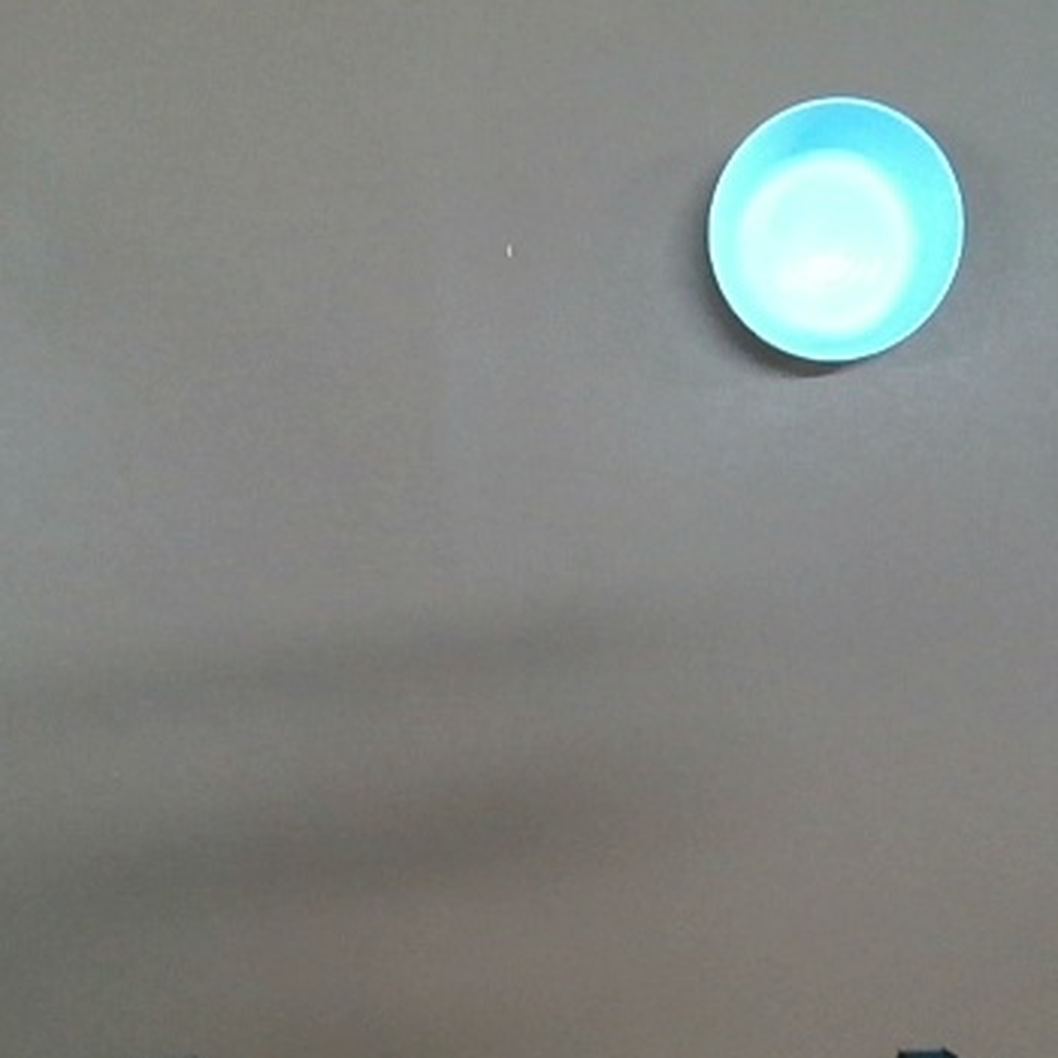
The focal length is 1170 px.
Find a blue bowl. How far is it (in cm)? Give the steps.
Location: (835, 231)
Endpoints: (742, 324), (930, 136)
Span in pixels = √((930 − 742)² + (324 − 136)²) = 266 px
Physical span ≈ 12.5 cm
Depth = focal length × physical span ÷ span in pixels = 1170 × 12.5 ÷ 266 = 55.0 cm
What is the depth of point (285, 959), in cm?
65.8
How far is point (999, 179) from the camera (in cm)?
57.9
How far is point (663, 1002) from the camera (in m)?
0.653
